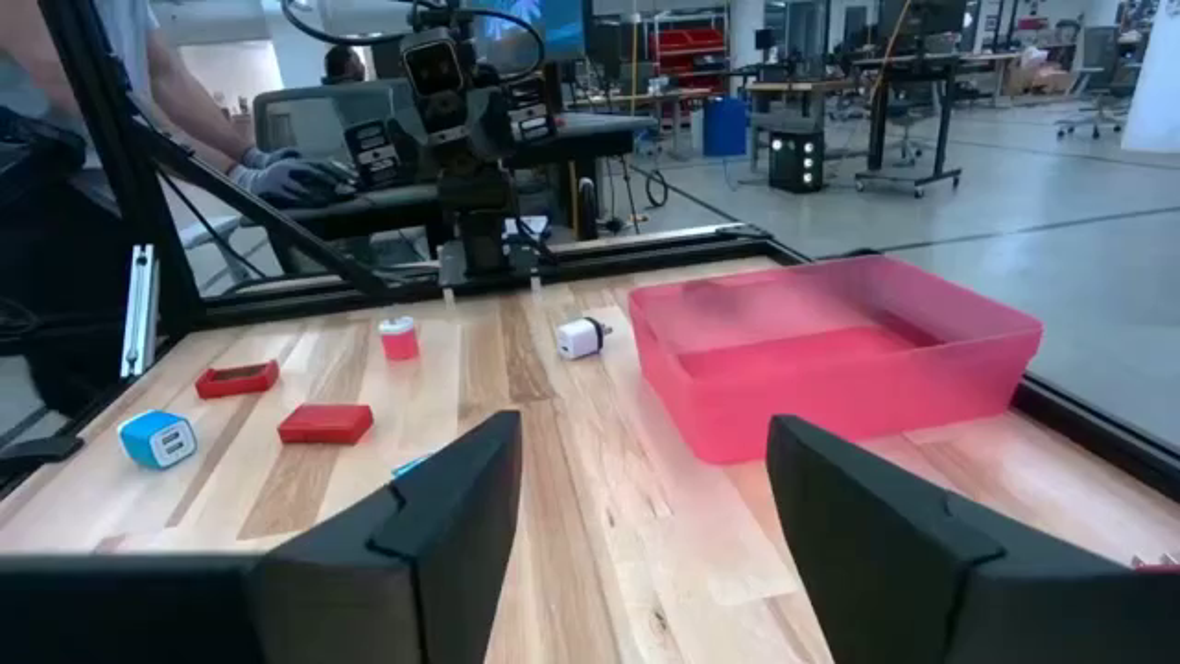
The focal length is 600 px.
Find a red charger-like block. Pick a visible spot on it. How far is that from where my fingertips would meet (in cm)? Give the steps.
Where the fingertips would meet: at (648, 436), depth ~ 10.9 cm
Red charger-like block: at (321, 423), depth ~ 45.9 cm
Ahead = object depth - fingertip depth = 45.9 - 10.9 = 35.0 cm
Right of the fingertips ~ -21.8 cm
Down from the fingertips ~ 5.0 cm
Straight-line distance = sqrt(ahead**2 + right**2 + down**2) = sqrt(35.0**2 + (-21.8)**2 + 5.0**2) = 41.5 cm
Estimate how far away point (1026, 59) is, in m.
4.709
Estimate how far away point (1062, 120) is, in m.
4.969
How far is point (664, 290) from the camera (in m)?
0.529
